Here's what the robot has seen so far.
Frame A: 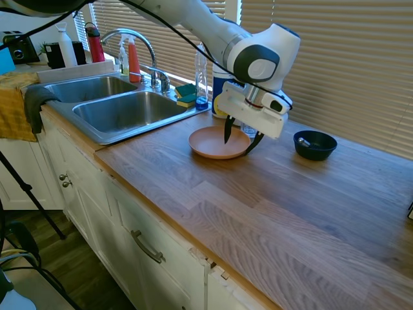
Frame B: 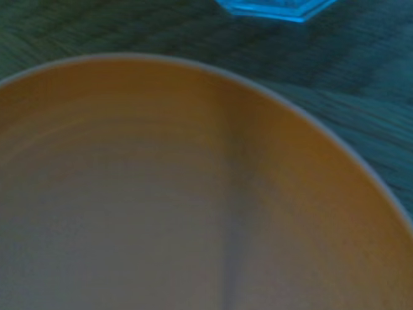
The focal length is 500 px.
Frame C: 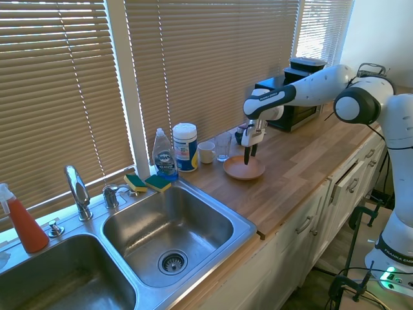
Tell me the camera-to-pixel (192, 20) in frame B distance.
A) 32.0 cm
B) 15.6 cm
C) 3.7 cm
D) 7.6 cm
B
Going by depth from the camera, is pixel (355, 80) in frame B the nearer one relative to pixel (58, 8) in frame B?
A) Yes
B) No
A
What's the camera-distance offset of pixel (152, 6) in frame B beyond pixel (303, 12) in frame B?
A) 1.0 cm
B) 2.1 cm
B
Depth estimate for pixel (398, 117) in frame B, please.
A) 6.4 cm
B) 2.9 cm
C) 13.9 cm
C
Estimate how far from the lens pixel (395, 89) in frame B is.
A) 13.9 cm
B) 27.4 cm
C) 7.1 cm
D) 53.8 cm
A
